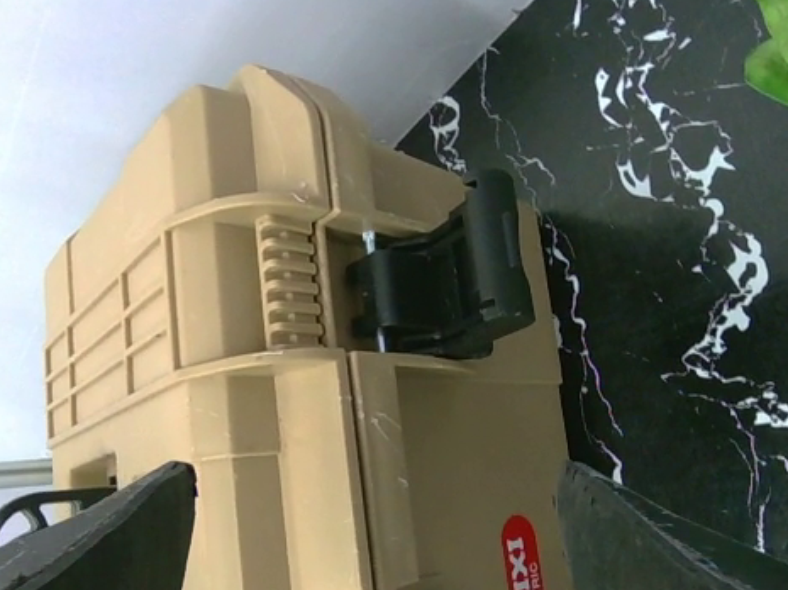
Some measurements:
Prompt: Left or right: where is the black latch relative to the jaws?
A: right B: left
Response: A

